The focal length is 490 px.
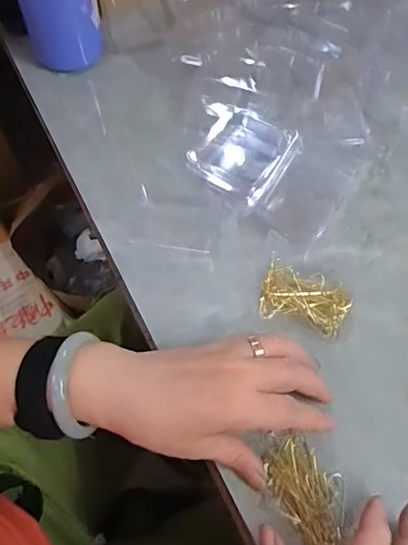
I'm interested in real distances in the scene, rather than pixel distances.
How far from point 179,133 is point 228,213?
4.32 inches

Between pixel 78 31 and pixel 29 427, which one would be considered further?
pixel 78 31

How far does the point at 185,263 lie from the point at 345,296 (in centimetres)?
13.3

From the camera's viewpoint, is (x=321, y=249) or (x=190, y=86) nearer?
(x=321, y=249)

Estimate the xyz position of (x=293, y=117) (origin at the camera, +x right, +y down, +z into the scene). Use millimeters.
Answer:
(88, -153, 476)

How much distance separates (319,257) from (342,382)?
10.4 centimetres

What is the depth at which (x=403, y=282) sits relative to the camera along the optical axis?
0.42m

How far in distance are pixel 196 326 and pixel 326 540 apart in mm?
167

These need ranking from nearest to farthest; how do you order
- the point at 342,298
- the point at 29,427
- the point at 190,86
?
the point at 29,427 → the point at 342,298 → the point at 190,86

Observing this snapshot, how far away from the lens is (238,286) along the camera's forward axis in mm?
407

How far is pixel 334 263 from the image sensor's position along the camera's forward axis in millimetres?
420

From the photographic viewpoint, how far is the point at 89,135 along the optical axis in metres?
0.48

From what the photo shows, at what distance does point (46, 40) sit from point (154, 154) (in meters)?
0.17

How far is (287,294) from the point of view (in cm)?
39.7

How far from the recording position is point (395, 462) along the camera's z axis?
0.35 meters

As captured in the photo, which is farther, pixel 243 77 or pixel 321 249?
pixel 243 77

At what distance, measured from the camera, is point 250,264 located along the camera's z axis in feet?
1.36

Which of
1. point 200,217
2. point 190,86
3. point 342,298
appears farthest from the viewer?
point 190,86

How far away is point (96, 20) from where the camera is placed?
1.600ft

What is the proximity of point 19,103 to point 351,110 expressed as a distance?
0.88 m

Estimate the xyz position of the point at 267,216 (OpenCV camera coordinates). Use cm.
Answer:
(5.6, -5.0, 43.3)

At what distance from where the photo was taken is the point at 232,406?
30.3 centimetres

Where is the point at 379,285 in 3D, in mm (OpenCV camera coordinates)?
(146, 10, 413)
